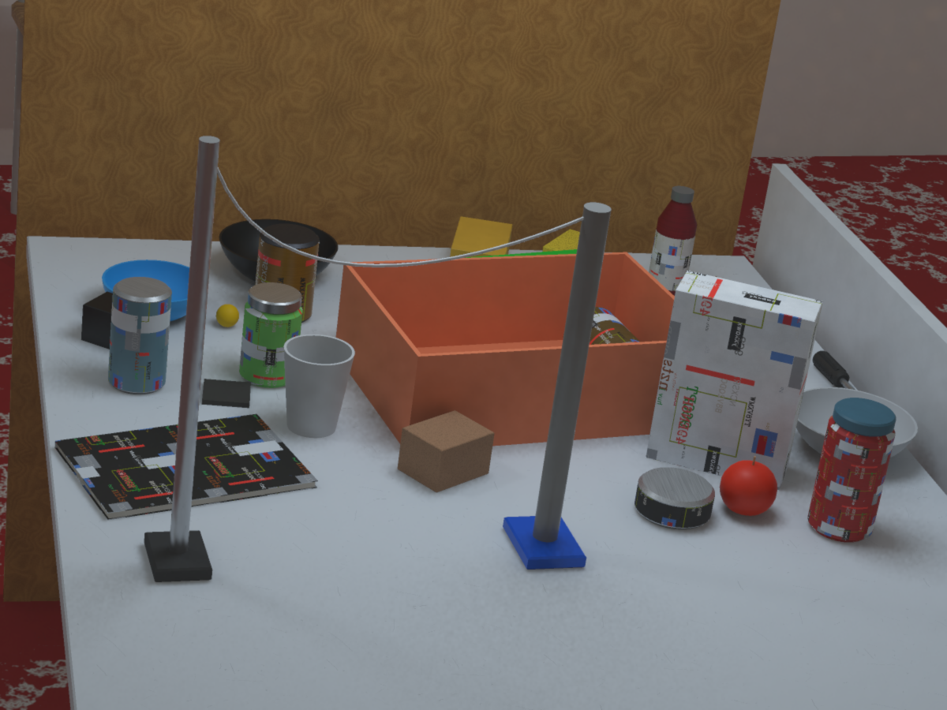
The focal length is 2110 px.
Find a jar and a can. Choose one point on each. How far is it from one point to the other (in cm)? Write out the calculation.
Jar: at (852, 469), depth ≈ 226.6 cm
Can: at (674, 498), depth ≈ 227.8 cm
Difference in the image plane ≈ 19.3 cm
Depth difference = 227.8 - 226.6 = 1.2 cm
Total distance = √(difference in the image plane² + depth difference²) = √(19.3² + 1.2²) = 19.3 cm
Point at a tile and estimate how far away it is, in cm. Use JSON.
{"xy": [226, 393], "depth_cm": 243.5}
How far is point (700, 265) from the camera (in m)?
2.997
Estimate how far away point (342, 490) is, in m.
2.275
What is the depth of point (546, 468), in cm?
216.7
